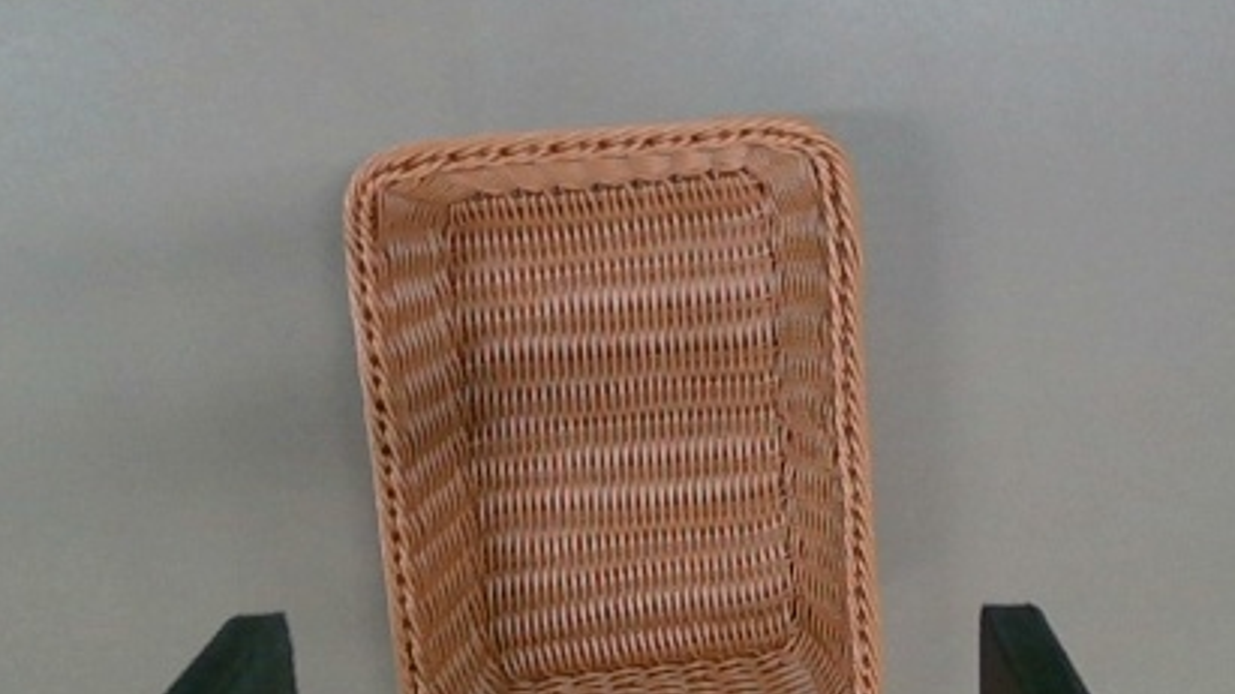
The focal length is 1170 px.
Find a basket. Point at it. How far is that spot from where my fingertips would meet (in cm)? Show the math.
Where the fingertips would meet: at (639, 629), depth ≈ 16.4 cm
Basket: at (611, 319), depth ≈ 62.0 cm
Forward = object depth − fingertip depth = 62.0 − 16.4 = 45.6 cm
Right of the fingertips ≈ -4.5 cm
Down from the fingertips ≈ 0.1 cm
Distance = √(forward² + right² + down²) = √(45.6² + (-4.5)² + 0.1²) = 45.8 cm
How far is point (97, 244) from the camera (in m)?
0.61
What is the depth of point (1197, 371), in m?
0.62
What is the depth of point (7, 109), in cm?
60.2
